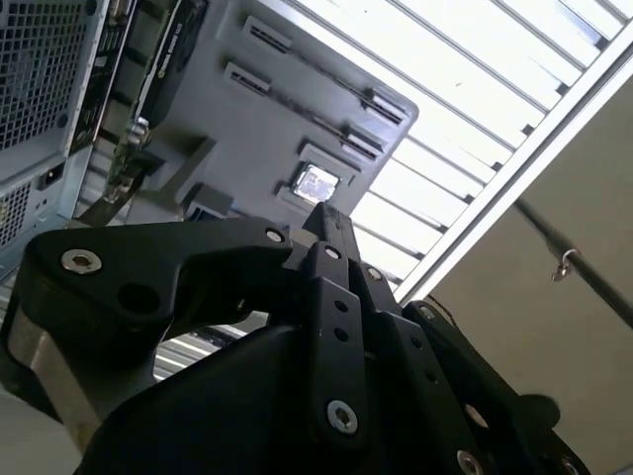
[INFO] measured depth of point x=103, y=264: 0.072m
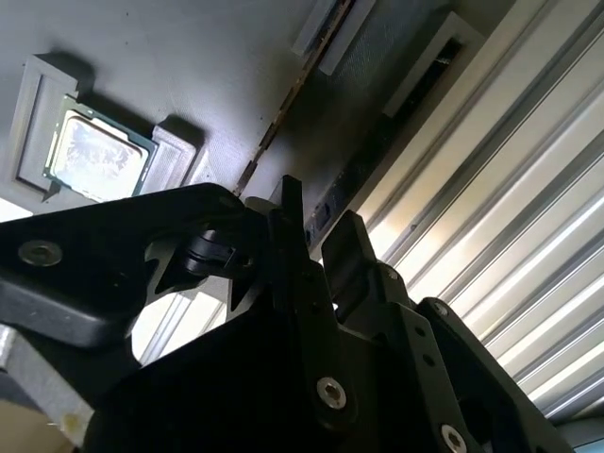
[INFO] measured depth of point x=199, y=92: 0.143m
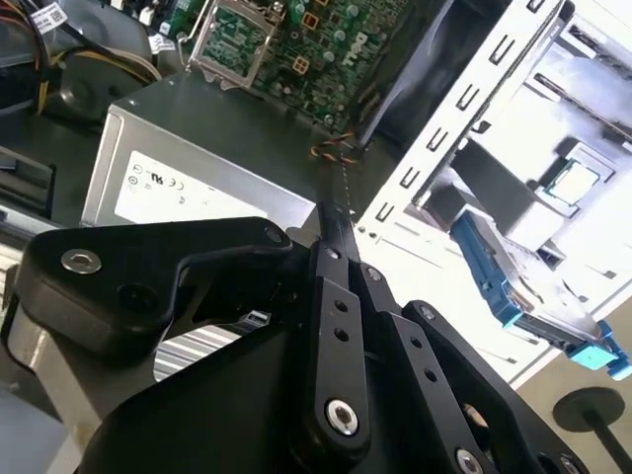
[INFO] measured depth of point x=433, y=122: 0.180m
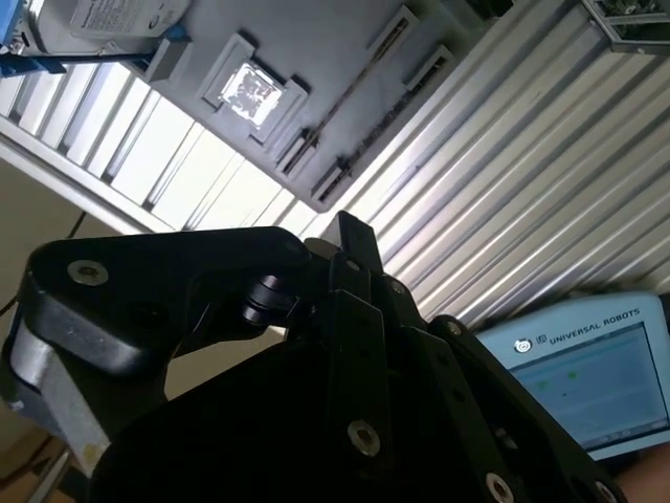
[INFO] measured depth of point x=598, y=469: 0.080m
